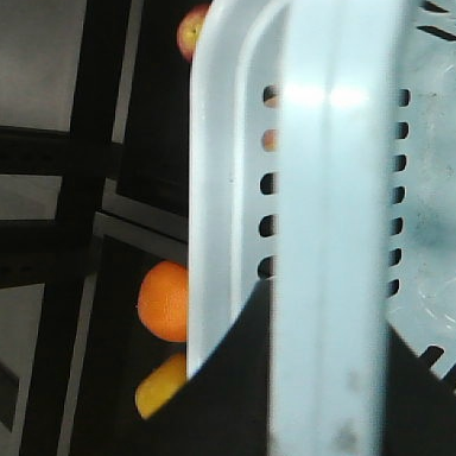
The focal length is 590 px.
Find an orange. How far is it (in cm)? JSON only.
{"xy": [162, 302], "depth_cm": 65.1}
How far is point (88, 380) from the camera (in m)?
0.76
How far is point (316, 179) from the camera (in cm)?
7.0
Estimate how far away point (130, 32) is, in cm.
71.0
